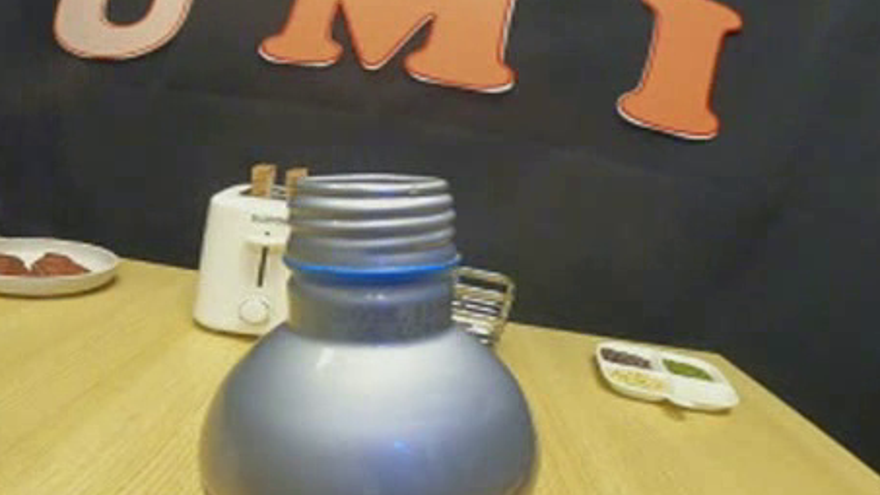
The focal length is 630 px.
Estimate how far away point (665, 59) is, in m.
0.80
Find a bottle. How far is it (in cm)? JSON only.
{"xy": [372, 443], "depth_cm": 10.1}
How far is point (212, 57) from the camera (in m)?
0.92
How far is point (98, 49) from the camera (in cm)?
95.5
